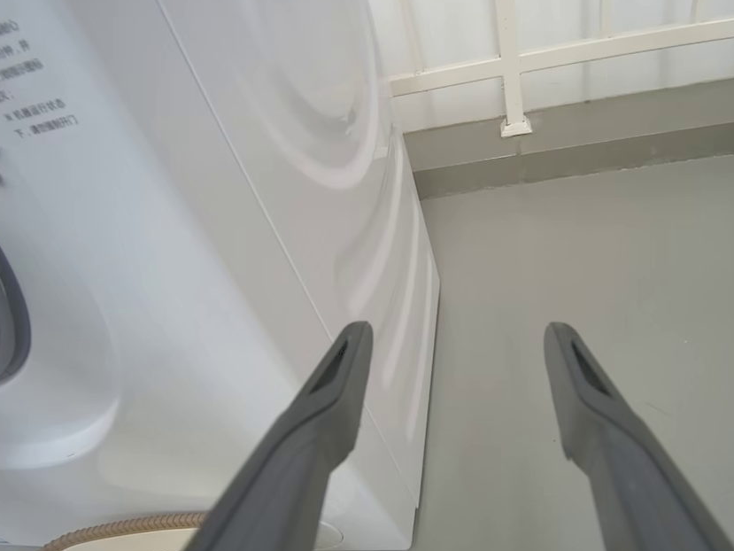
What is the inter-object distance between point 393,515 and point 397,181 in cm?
34.1

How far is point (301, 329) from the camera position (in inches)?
10.76

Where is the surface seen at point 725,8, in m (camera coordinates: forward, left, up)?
(0.694, -0.672, 0.508)

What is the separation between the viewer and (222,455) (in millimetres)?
333

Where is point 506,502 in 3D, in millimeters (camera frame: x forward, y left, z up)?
(436, -142, -233)

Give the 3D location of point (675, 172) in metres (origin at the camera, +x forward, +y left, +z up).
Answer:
(0.689, -0.546, 0.184)

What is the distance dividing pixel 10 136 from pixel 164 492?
0.313 meters

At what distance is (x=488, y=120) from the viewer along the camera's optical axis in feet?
3.045

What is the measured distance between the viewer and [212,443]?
324 millimetres

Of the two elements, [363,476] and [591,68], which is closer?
[363,476]

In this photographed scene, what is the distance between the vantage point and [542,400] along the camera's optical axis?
0.498 metres

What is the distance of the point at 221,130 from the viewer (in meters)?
0.217

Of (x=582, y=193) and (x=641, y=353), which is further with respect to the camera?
(x=582, y=193)

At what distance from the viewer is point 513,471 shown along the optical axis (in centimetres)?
45.5

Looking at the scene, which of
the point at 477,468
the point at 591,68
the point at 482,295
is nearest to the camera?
the point at 477,468

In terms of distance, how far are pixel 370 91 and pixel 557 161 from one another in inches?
19.63

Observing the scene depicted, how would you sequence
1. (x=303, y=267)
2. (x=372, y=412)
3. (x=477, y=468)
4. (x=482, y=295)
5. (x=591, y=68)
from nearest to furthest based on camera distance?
(x=303, y=267)
(x=372, y=412)
(x=477, y=468)
(x=482, y=295)
(x=591, y=68)

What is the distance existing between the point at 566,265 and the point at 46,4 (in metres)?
0.634

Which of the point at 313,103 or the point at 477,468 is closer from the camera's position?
the point at 313,103

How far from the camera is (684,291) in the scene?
1.721 ft

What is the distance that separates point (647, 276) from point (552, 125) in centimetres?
41.8

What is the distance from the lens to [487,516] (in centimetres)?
43.5

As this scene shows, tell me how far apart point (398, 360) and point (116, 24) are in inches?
13.77
